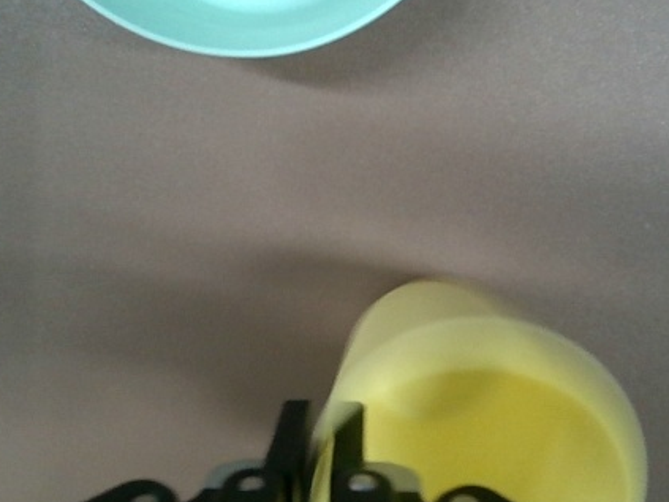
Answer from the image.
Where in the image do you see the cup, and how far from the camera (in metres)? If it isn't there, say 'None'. x=483, y=428, 0.203 metres
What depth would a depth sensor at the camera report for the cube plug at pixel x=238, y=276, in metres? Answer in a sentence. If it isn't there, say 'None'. None
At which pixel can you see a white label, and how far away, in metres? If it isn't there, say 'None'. None
